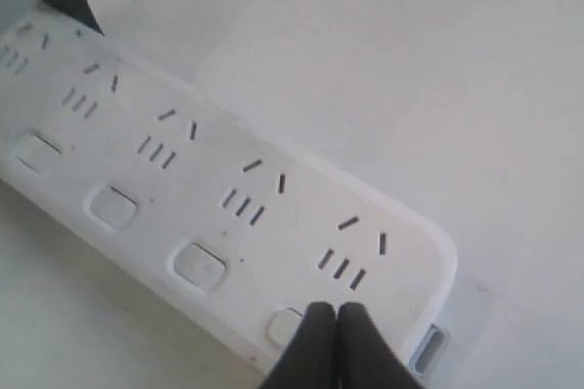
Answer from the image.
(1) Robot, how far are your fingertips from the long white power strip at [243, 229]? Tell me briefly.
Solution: roughly 2.1 in
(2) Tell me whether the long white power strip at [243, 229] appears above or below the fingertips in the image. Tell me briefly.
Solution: In the image, the long white power strip at [243, 229] is above the fingertips.
